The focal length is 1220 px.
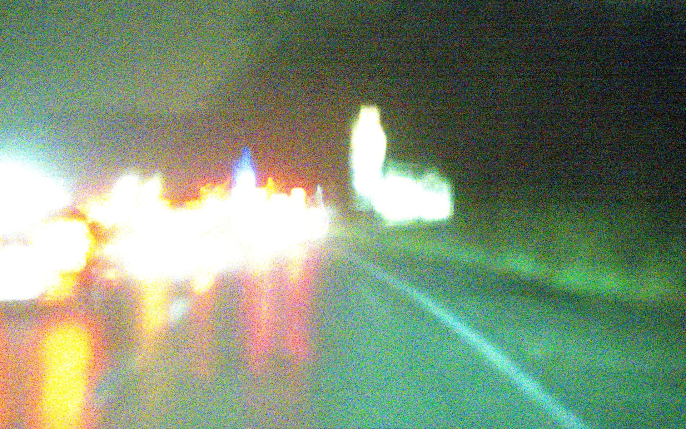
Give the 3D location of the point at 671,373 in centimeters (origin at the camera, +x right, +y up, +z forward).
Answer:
(322, -158, 1192)

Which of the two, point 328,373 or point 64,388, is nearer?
point 64,388

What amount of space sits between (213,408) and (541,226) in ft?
70.2

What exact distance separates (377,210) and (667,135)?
13.4 m

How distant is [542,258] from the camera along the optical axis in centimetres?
2808

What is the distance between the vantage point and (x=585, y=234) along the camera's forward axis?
84.7 ft

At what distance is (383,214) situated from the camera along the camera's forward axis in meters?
39.1

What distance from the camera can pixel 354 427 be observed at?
802 cm

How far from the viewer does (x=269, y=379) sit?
33.7 ft

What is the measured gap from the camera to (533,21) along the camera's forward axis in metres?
43.4

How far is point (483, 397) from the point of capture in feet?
31.5

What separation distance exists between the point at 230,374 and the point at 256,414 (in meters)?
1.95

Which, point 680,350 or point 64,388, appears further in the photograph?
point 680,350

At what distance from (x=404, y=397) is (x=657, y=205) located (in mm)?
16557

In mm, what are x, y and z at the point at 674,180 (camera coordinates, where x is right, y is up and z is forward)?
(6723, 592, 24672)

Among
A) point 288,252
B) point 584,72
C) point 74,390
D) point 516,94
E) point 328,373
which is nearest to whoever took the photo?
point 74,390

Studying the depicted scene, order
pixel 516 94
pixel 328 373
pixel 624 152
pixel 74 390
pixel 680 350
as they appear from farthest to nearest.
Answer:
pixel 516 94
pixel 624 152
pixel 680 350
pixel 328 373
pixel 74 390

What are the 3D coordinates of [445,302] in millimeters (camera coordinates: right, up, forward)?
(1510, -1323, 17662)

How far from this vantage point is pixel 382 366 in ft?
37.4

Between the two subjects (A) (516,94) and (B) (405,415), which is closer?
(B) (405,415)

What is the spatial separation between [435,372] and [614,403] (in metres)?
1.89

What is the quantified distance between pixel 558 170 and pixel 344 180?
10691 mm

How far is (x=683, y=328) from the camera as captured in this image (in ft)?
52.9
